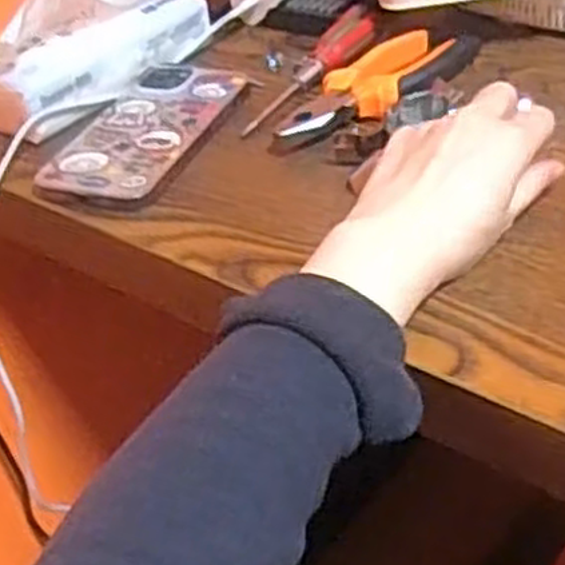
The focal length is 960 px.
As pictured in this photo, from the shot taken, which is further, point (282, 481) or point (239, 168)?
point (239, 168)

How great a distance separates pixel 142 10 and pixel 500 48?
8.69 inches

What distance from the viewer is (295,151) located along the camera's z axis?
523 mm

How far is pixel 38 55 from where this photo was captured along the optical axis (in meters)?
0.55

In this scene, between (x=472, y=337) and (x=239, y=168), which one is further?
(x=239, y=168)

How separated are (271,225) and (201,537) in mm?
226

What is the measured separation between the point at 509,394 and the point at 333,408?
0.261 feet

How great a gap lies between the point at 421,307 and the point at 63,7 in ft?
0.98

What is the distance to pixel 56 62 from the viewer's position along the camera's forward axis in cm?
54.7

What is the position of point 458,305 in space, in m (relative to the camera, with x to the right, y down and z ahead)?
(0.076, 0.010, 0.412)

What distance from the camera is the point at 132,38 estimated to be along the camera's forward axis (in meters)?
0.58

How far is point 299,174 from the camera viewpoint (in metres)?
0.51

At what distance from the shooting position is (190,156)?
0.52 meters

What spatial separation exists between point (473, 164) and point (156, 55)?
0.847ft

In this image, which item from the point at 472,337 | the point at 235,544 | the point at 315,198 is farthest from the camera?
the point at 315,198

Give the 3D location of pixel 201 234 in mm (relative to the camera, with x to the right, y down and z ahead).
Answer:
(-40, -24, 474)

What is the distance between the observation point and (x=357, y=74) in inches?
21.42

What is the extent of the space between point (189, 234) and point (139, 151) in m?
0.07

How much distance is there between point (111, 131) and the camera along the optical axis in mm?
537

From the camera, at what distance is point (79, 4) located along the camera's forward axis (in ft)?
1.88

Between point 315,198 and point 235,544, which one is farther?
point 315,198

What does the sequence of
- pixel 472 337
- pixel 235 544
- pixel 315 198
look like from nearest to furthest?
pixel 235 544
pixel 472 337
pixel 315 198

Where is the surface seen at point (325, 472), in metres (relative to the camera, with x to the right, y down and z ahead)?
(0.015, 0.065, 0.327)
